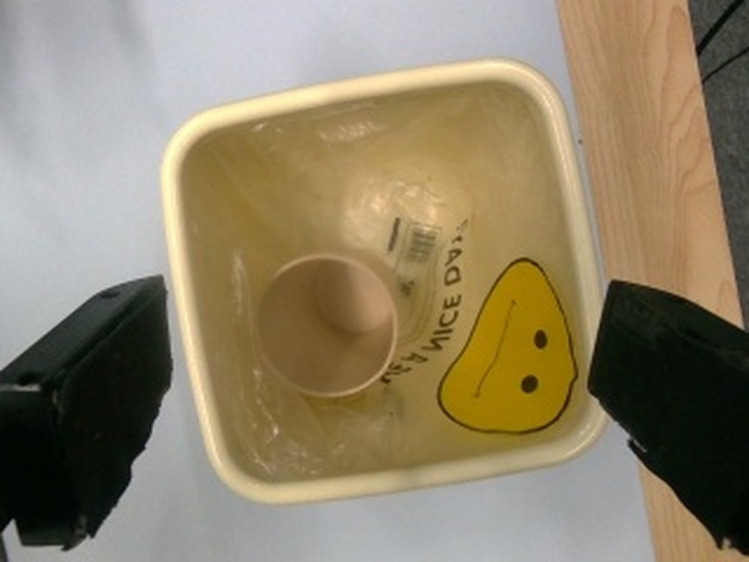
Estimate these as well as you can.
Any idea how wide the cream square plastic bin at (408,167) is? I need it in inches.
6.4 inches
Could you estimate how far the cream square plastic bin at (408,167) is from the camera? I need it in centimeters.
29.0 centimeters
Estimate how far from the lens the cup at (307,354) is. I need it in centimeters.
25.7 centimeters
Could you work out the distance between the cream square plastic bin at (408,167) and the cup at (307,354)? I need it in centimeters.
12.1 centimeters
